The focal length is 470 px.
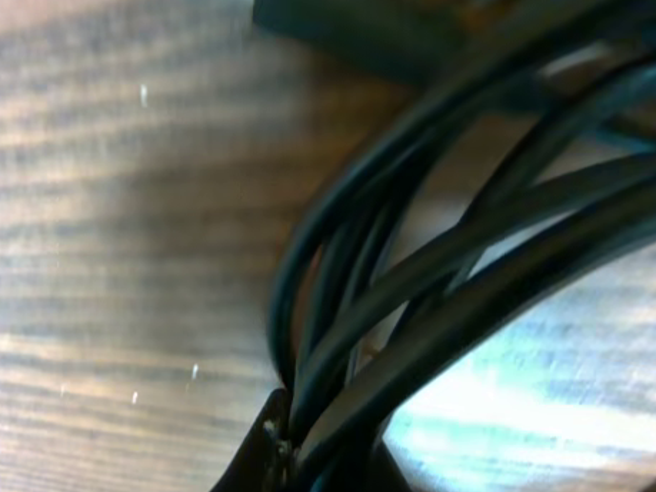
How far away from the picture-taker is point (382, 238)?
8.0 centimetres

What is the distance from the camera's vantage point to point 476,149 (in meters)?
0.07

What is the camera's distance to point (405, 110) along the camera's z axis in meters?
0.07

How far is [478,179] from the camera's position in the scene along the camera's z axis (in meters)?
0.07

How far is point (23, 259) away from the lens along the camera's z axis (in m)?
0.10

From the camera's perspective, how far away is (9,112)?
81 mm

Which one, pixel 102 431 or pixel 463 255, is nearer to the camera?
pixel 463 255

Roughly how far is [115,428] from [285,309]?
64 mm

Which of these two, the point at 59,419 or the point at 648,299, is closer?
the point at 648,299

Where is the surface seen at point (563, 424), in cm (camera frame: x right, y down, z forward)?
(4.8, 3.6, 9.4)

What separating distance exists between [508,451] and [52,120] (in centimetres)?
11.1

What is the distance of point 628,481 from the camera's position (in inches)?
3.89

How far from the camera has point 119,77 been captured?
0.08m

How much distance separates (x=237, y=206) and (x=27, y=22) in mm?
44

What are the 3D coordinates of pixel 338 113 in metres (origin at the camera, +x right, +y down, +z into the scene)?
(0.002, -0.021, 0.073)

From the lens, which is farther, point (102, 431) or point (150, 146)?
point (102, 431)

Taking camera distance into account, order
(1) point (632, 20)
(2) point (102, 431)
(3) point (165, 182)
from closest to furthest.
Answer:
(1) point (632, 20), (3) point (165, 182), (2) point (102, 431)

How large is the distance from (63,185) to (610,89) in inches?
3.65

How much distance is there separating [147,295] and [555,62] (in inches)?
3.29

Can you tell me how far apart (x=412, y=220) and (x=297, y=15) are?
37 millimetres

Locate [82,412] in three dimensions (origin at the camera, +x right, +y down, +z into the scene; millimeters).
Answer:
(-62, 42, 115)

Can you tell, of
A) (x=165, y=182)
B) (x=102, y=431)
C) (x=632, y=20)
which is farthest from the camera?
(x=102, y=431)

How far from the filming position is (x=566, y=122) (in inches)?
2.67
